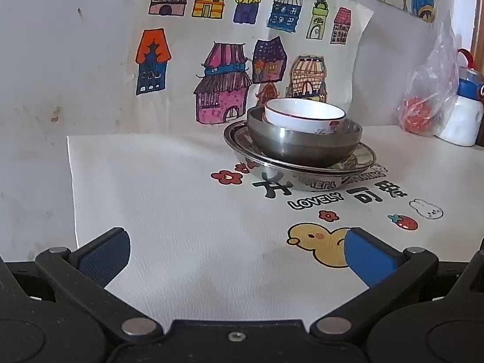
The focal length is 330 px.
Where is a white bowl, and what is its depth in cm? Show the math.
Pixel: (311, 122)
Endpoints: (265, 108), (342, 122)
Size in the image = √((342 − 265)² + (122 − 108)²) = 78 px
Actual size ≈ 8.1 cm
Distance from the camera = focal length × actual size / size in the image = 330 × 8.1 / 78 = 34.3 cm
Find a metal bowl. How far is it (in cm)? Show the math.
Pixel: (298, 148)
Endpoints: (249, 131), (355, 146)
Size in the image = √((355 − 249)² + (146 − 131)²) = 107 px
Actual size ≈ 10.9 cm
Distance from the camera = focal length × actual size / size in the image = 330 × 10.9 / 107 = 33.6 cm
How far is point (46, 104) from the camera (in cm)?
34.2
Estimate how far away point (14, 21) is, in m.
0.289
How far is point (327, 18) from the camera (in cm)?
47.7
